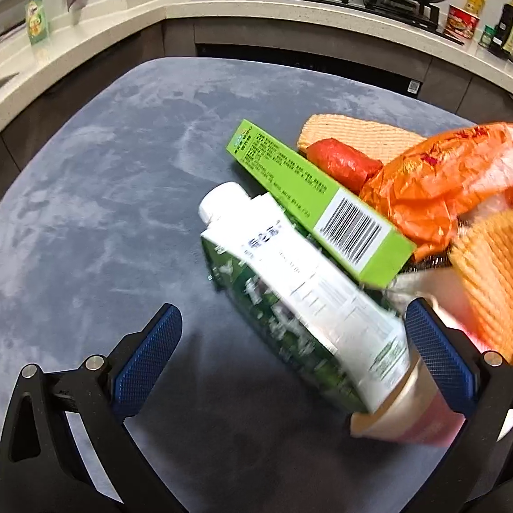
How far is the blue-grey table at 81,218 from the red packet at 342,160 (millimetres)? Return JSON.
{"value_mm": 207}
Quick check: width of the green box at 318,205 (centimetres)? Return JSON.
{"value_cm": 2.8}
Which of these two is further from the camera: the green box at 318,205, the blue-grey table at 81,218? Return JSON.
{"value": "blue-grey table"}
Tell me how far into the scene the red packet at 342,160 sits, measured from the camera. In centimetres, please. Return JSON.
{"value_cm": 17.9}
